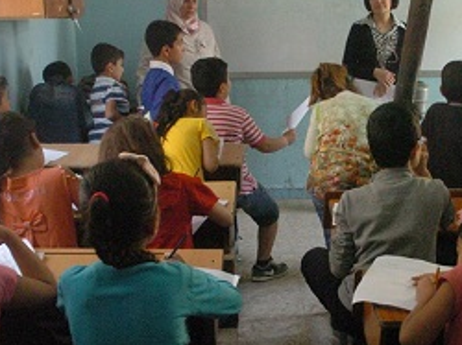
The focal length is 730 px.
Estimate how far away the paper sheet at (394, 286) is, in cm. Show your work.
Opposite edges: (352, 302), (448, 268)
Real size ≈ 25.9 cm
Size in pixels = √((448 - 352)² + (302 - 268)²) = 102 px
Depth = focal length × real size / size in pixels = 730 × 25.9 / 102 = 185.4 cm
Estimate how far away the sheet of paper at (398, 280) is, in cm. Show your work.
Opposite edges: (352, 302), (438, 266)
Real size ≈ 23.9 cm
Size in pixels = √((438 - 352)² + (302 - 266)²) = 93 px
Depth = focal length × real size / size in pixels = 730 × 23.9 / 93 = 187.6 cm
